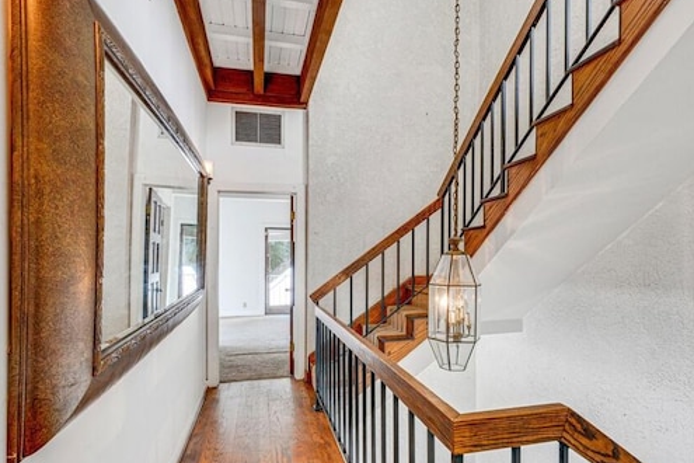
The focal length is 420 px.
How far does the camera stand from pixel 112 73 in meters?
1.42

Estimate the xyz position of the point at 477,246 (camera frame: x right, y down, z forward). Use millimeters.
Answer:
(769, 90, 2446)

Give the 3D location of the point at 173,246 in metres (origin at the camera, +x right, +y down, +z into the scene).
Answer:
(-0.98, 0.09, 2.41)

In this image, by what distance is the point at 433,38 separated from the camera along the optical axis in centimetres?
440

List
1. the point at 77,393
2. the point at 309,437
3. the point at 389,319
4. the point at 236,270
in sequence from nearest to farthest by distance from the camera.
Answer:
the point at 77,393, the point at 309,437, the point at 389,319, the point at 236,270

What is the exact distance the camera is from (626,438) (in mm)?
2068

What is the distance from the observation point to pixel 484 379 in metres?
3.30

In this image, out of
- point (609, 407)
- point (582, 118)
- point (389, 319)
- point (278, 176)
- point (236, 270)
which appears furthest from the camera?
point (236, 270)

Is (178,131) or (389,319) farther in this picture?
(389,319)

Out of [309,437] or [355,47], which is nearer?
[309,437]

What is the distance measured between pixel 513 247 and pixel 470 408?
6.25ft

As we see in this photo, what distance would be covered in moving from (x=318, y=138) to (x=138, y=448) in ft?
10.4

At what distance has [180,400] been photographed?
2.69m

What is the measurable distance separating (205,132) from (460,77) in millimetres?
2665

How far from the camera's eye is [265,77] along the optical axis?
4.33 meters

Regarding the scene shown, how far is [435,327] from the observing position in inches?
81.9

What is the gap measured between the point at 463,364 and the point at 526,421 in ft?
3.61

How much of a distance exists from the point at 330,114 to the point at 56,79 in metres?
3.42

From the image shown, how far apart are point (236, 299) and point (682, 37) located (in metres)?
8.61

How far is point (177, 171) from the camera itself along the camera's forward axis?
2.52m

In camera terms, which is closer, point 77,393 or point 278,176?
point 77,393

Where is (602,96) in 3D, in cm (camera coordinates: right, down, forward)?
(97, -51, 161)

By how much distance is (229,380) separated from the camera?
431cm
